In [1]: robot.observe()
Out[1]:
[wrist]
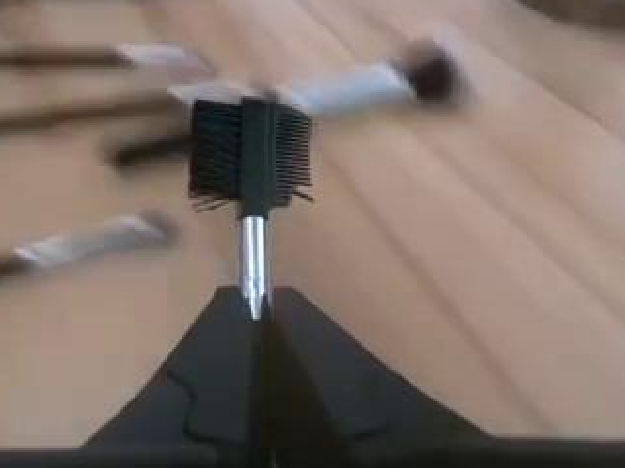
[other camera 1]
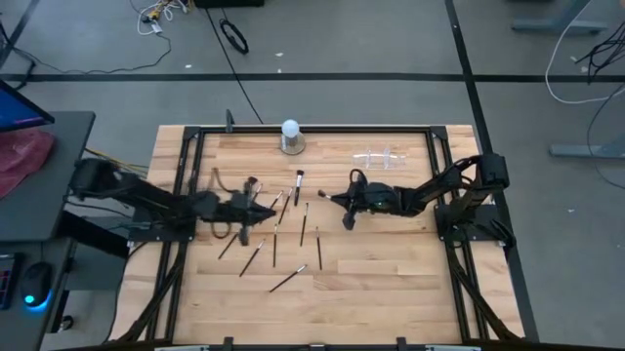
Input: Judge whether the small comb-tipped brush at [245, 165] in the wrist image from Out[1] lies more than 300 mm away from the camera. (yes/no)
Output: No.
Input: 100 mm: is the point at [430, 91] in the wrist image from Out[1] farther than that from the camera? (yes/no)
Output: Yes.
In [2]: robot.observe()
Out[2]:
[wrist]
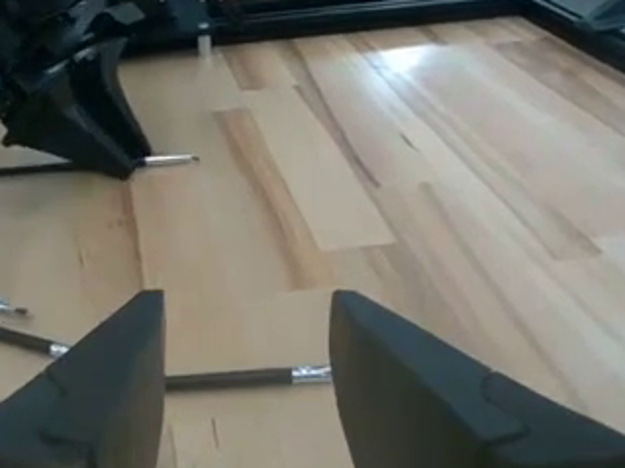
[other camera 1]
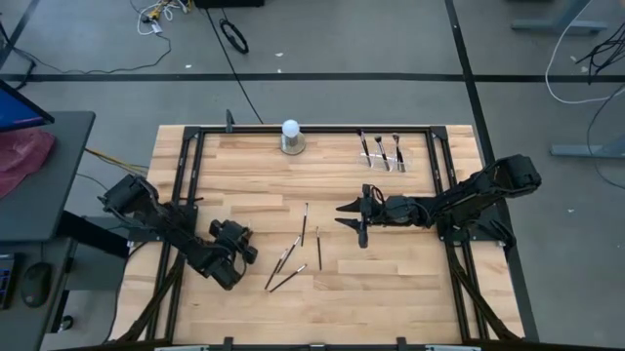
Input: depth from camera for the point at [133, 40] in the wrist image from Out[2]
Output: The point at [133, 40] in the wrist image from Out[2] sits about 528 mm away.
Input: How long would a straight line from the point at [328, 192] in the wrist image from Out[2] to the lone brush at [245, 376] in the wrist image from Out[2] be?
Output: I get 148 mm.
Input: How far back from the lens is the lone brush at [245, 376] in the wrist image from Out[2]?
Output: 264 mm, roughly.
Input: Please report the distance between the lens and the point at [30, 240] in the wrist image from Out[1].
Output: Roughly 198 mm.
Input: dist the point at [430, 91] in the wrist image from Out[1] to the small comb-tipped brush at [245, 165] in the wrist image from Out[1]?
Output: Somewhere around 158 mm.
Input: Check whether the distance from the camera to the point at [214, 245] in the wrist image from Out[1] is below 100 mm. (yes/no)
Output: No.
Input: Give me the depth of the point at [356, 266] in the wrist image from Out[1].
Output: It's 196 mm away.
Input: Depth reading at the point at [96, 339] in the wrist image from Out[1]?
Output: It's about 174 mm away.
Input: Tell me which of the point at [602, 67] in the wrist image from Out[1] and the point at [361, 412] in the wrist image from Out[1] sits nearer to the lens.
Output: That's the point at [361, 412] in the wrist image from Out[1].
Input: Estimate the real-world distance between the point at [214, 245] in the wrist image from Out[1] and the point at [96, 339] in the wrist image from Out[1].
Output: I get 47 mm.
